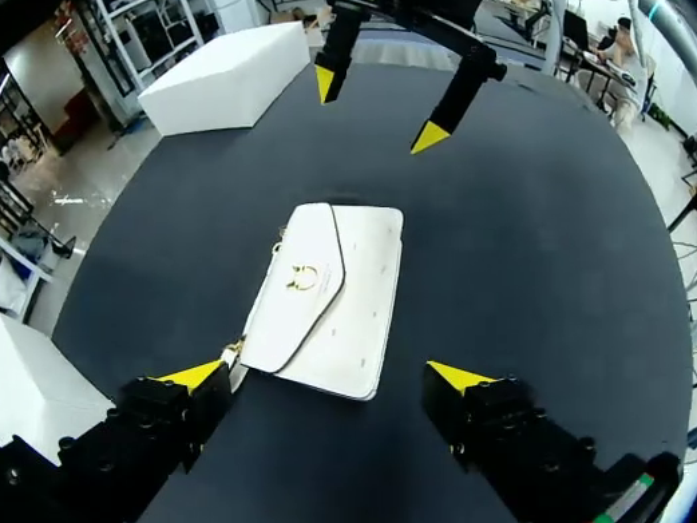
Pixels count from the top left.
Which is nearest the camera out of the point at <293, 313> and the point at <533, 189>?
Answer: point at <293, 313>
How far away from the viewer does the point at <527, 175> sit? (in inches) Number only.
Answer: 16.1
How far are the point at <293, 313> and the point at <303, 336> from each other? (in inches) Number only.
Answer: 1.0
I'm wondering how far the point at <377, 177> is from the point at <533, 189>. (in inches) Number only.
Answer: 10.6
